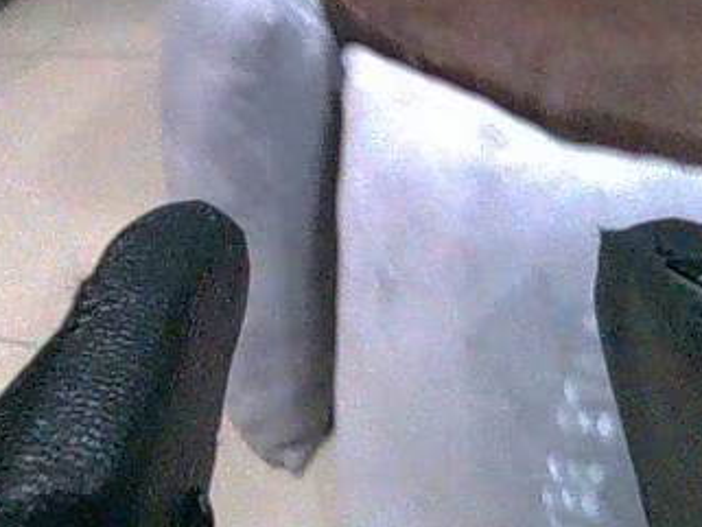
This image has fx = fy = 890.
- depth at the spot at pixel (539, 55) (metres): 0.468
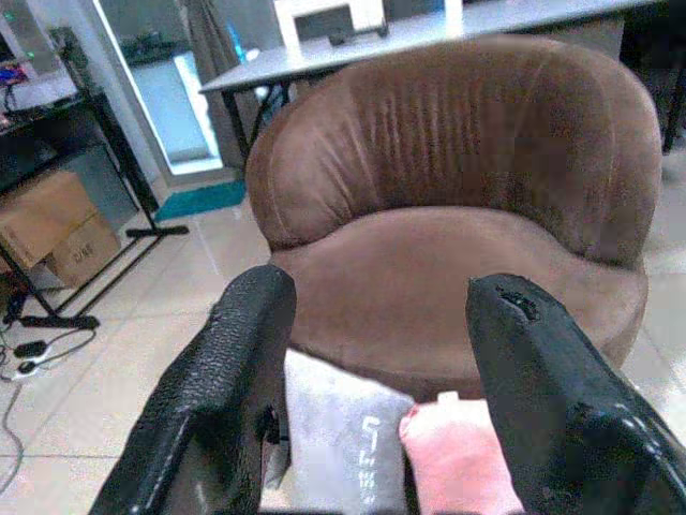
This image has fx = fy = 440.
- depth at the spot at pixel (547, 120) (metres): 0.871
